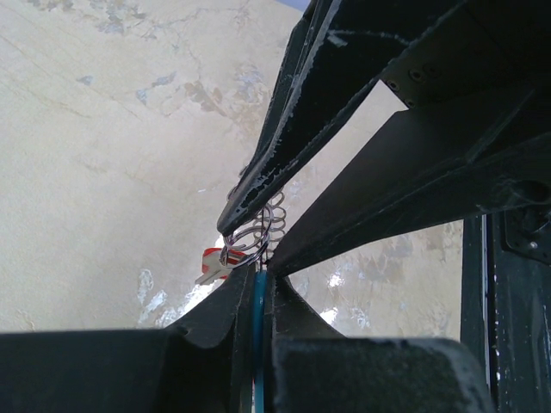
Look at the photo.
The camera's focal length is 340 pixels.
At what distance from the camera does point (62,237) appear, in inches? Round it. Number only. 13
At what distance from the camera does point (104,177) appear, in inches? Round it. Number only. 14
At what distance from the camera does point (180,63) appear, in inches? Round it. Number only. 18
At what distance from the camera does point (513,347) appear, in inches? Round it. Number only. 14
I want to know how far point (369,27) is from point (104,177). Give it in inches. Round it. Number only. 14
From point (180,63), how far is point (161,392), in inches? Round it. Number only. 20
What is the direct line distance between point (46,335) and point (513,347), in inches? Round it. Number only. 18
